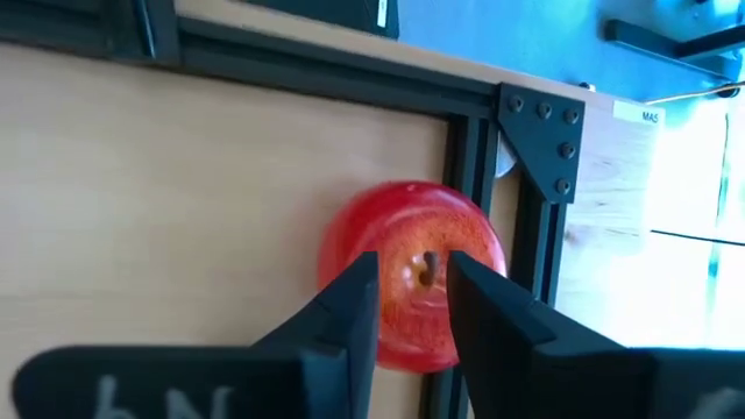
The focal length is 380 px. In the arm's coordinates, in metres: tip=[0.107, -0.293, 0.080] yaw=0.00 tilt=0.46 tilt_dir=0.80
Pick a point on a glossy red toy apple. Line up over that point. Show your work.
Glossy red toy apple: pixel (410, 220)
Going straight down, the gripper lands at: (333, 239)
Gap right in the image ≈ 0.015 m
Gap up in the image ≈ 0.013 m
Image right, in the arm's axes = (cos(yaw), sin(yaw)) = (cos(0.00), sin(0.00)) = (1.000, 0.000)
Image up, in the arm's axes = (-sin(yaw), cos(yaw)) = (0.000, 1.000)
Move = gap right × image right + gap up × image up = 0.015 × (1.000, 0.000) + 0.013 × (0.000, 1.000) = (0.015, 0.013) m
Target = tip + move = (0.107, -0.293) + (0.015, 0.013) = (0.122, -0.280) m
Distance to move = √(0.015² + 0.013²) = 0.01985 m
Lined up to begin with (within 0.02 m)? 0.01985 < 0.02, so yes
